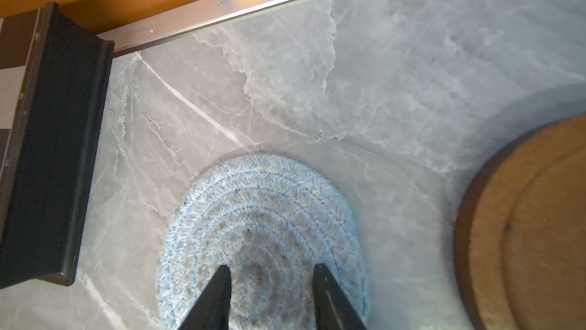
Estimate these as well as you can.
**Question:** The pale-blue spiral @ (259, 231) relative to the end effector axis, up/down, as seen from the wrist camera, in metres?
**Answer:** up by 0.006 m

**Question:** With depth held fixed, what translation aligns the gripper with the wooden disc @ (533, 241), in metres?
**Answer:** right by 0.091 m, up by 0.026 m

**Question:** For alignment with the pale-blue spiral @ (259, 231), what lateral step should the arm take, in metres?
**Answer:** left by 0.007 m

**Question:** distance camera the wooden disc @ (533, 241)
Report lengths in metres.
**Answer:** roughly 0.078 m

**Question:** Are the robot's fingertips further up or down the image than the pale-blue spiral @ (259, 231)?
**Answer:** down

